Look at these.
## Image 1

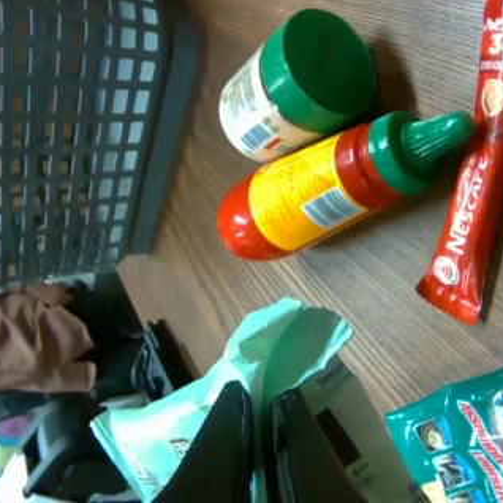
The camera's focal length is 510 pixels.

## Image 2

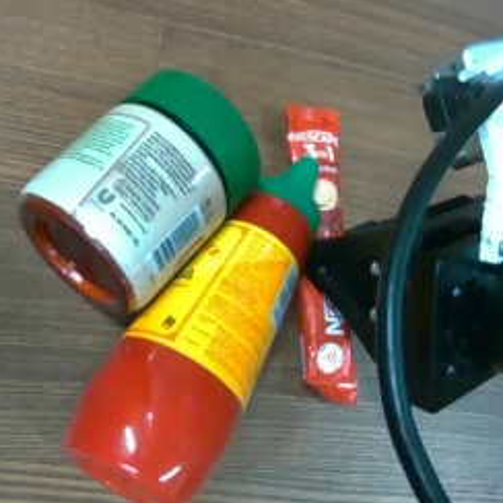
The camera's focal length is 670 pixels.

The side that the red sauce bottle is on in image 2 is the left.
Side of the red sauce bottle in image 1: right.
